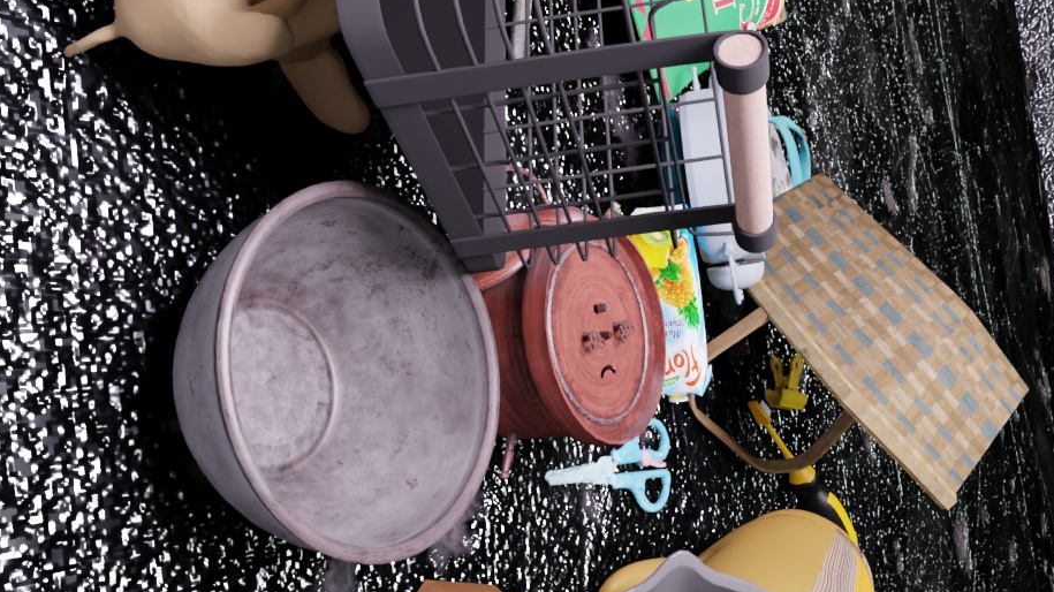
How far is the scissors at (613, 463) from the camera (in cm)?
65.0
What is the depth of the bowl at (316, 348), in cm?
41.8
